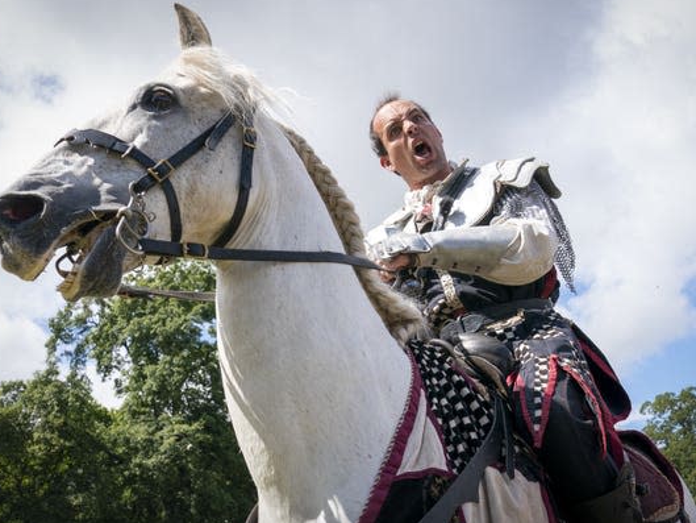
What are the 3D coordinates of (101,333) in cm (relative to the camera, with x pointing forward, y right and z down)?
(2694, -980, 288)

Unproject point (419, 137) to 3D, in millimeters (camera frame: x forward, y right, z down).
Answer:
(4316, 458, -795)

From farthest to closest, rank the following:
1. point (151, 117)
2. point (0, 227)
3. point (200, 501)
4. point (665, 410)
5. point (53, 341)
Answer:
point (665, 410)
point (53, 341)
point (200, 501)
point (151, 117)
point (0, 227)

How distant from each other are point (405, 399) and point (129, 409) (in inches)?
976

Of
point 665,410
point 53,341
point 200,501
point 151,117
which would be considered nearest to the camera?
point 151,117

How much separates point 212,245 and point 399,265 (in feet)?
2.72

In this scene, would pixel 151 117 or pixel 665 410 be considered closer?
pixel 151 117

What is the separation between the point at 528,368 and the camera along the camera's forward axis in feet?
10.1

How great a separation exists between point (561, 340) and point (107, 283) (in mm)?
2082

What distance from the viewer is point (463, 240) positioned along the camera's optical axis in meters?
3.07

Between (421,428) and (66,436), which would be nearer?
(421,428)

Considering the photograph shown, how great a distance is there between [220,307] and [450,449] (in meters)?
1.05

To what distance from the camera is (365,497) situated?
230 centimetres

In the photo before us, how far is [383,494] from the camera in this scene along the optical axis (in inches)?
90.7

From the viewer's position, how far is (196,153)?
8.51 feet

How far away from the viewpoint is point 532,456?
287 cm

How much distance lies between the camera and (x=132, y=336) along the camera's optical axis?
1016 inches

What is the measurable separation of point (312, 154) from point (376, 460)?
145 cm

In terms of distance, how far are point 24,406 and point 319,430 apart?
25.4m

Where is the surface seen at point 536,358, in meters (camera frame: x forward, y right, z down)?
(3.11, 0.87, 0.45)

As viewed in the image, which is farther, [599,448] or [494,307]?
[494,307]

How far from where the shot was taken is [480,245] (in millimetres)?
3098

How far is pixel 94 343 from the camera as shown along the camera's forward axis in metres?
27.2
